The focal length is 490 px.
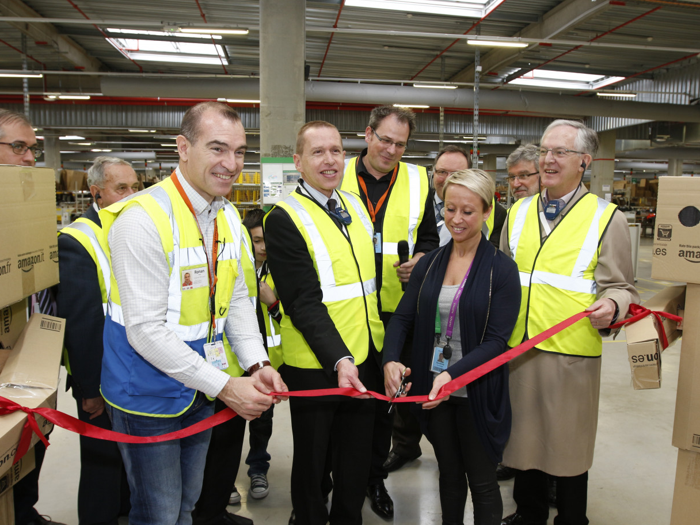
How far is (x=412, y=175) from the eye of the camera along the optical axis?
2.50 metres

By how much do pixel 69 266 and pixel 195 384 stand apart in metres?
0.83

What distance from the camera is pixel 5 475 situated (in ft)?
5.37

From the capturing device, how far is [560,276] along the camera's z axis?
2.07m

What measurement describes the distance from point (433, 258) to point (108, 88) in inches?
384

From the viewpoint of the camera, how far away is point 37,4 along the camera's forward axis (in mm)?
7506

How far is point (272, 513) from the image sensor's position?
2.59m

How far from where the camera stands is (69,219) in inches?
428

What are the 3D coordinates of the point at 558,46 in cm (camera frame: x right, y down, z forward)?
(385, -397, 895)

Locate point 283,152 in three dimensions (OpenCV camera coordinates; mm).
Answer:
(-721, -1196, 5295)

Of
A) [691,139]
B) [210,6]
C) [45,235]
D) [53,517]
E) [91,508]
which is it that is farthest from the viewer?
[691,139]

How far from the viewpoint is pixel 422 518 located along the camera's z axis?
2.56 meters

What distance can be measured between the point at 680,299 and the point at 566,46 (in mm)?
8629

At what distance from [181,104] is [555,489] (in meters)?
12.0

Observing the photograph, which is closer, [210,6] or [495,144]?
[210,6]

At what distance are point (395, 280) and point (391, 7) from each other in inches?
242

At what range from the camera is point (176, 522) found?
65.9 inches

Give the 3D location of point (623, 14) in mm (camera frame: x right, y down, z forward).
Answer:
(4212, -3812, 7461)

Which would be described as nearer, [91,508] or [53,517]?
[91,508]

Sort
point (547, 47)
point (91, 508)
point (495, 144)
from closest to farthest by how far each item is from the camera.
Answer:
1. point (91, 508)
2. point (547, 47)
3. point (495, 144)

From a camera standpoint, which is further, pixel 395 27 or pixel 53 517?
pixel 395 27

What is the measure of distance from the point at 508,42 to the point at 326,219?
6342 mm

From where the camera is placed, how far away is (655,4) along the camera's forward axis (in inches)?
268
